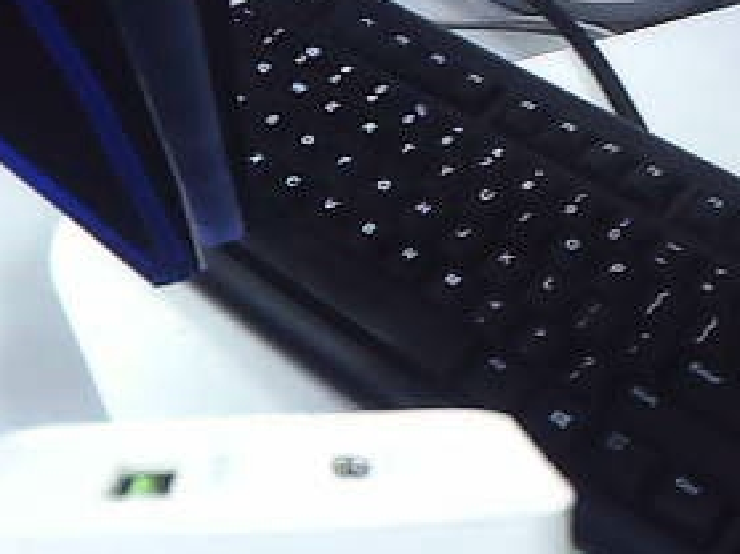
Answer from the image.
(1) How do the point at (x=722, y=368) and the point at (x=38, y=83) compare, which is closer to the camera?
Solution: The point at (x=38, y=83)
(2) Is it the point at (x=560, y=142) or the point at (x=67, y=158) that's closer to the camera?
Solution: The point at (x=67, y=158)
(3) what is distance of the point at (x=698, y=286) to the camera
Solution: 41 cm
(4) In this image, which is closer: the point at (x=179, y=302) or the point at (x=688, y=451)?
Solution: The point at (x=688, y=451)
